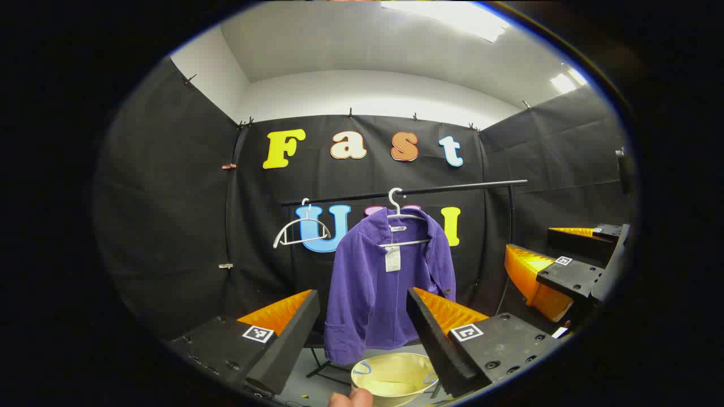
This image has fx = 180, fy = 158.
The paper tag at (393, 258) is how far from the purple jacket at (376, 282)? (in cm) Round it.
11 centimeters.
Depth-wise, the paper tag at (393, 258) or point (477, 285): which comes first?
The paper tag at (393, 258).
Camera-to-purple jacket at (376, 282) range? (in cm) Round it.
53 centimeters.
